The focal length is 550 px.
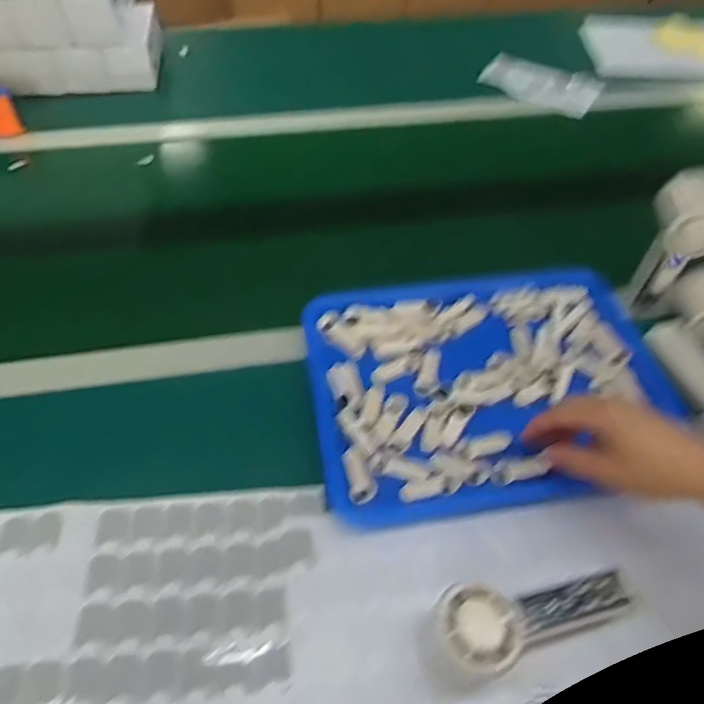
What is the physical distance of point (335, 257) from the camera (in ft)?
2.522

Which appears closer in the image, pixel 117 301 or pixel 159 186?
pixel 117 301

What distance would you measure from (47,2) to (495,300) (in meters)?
0.766

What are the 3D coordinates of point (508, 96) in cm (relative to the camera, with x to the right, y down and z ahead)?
(26.6, -43.4, 92.9)

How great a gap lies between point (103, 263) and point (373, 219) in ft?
1.155

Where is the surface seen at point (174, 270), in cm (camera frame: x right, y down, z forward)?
(-23.2, -10.7, 71.6)

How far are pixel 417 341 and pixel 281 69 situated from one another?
2.168ft

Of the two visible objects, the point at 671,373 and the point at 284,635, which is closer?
the point at 284,635

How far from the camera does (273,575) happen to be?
431mm

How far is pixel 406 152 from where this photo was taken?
74.1cm

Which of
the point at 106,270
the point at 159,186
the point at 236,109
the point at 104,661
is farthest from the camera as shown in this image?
the point at 236,109

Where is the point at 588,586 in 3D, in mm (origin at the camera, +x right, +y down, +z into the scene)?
(175, 174, 404)

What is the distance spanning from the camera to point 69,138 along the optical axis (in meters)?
0.861

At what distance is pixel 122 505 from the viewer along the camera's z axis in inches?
18.03

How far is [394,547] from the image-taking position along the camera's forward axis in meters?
0.451

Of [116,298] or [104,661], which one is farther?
[116,298]

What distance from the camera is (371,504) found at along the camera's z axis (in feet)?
1.529

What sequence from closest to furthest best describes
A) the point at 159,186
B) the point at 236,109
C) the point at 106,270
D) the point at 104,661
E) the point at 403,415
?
the point at 104,661 < the point at 403,415 < the point at 106,270 < the point at 159,186 < the point at 236,109

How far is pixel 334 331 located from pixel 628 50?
950 millimetres

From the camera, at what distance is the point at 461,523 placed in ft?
1.535

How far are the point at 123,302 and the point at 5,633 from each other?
38.4 cm

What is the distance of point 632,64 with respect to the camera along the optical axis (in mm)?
1091

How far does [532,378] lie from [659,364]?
12.7cm
